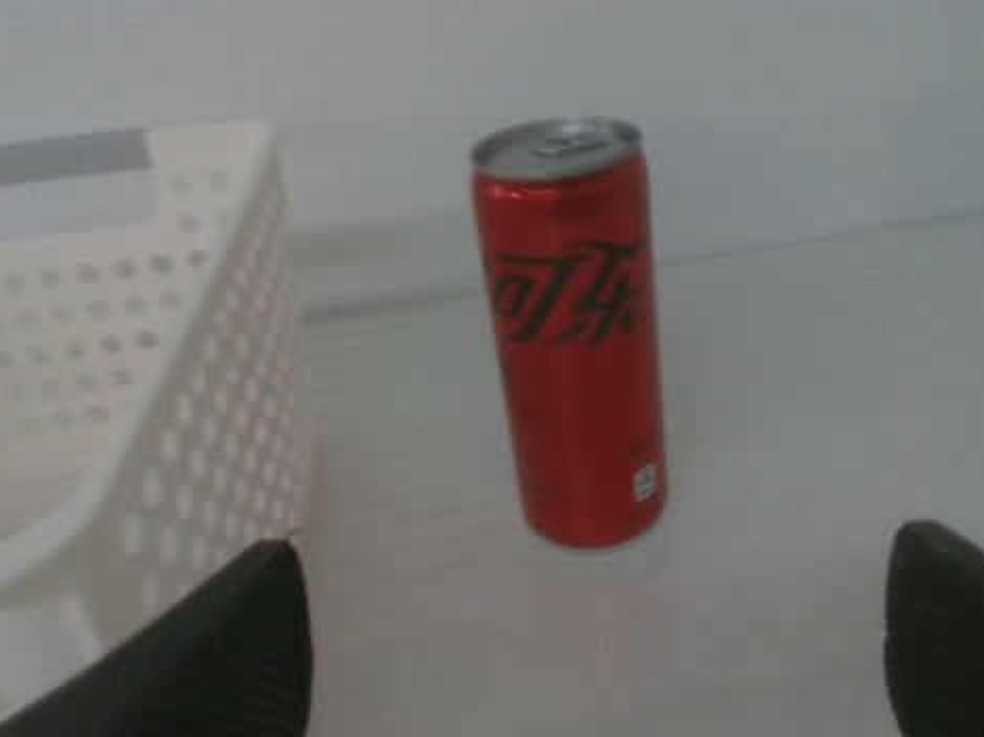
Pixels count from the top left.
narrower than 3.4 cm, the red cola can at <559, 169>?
no

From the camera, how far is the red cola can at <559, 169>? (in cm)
27.3 cm

